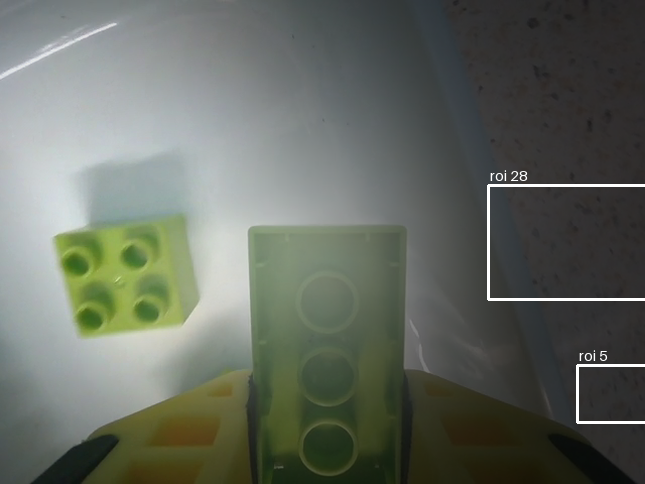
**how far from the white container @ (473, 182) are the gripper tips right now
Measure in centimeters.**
9 cm

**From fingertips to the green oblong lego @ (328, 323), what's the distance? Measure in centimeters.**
2 cm

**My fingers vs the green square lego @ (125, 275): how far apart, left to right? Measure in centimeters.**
left by 6 cm

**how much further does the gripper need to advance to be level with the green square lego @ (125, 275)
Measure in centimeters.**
3 cm

